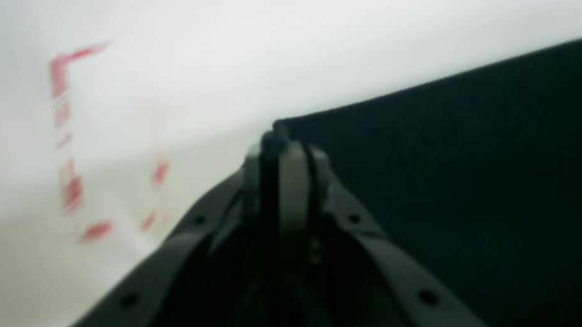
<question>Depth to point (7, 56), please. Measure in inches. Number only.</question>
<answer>11.8</answer>
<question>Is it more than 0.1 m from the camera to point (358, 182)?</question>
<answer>yep</answer>
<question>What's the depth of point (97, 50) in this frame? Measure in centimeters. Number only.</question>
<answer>27.3</answer>
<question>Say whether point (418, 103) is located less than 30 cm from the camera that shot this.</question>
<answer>yep</answer>
